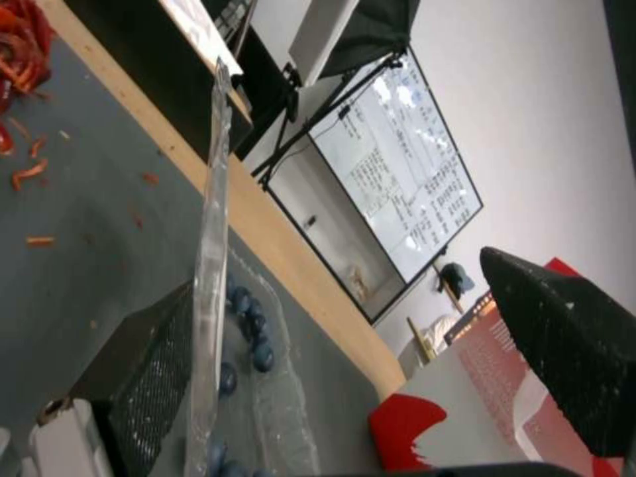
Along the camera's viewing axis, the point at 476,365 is 0.38m out.
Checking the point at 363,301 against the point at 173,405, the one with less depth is the point at 173,405.
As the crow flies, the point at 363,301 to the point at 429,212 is 1.02m.
